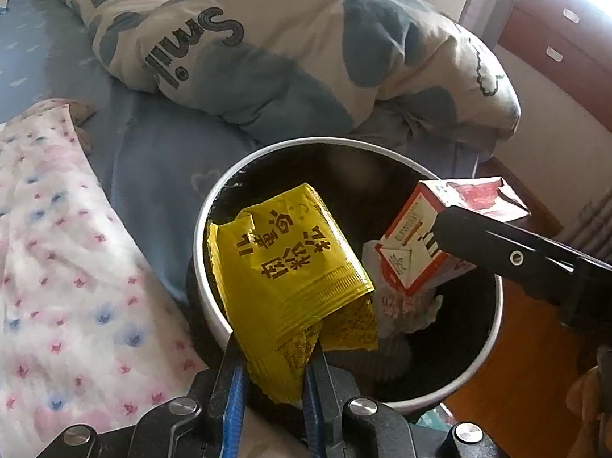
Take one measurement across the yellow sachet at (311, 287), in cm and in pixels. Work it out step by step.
Physical span: about 4.4 cm
Opposite edges: (229, 323), (362, 266)
Span in the image = sqrt((362 - 229)^2 + (323 - 266)^2) = 145 px
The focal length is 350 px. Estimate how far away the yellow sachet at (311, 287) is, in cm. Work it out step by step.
Depth = focal length * physical span / span in the image = 350 * 4.4 / 145 = 10.6 cm
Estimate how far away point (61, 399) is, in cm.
14.5
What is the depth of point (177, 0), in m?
0.34
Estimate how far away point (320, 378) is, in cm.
8.9
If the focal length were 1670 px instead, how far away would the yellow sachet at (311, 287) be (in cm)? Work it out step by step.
Depth = focal length * physical span / span in the image = 1670 * 4.4 / 145 = 50.7 cm
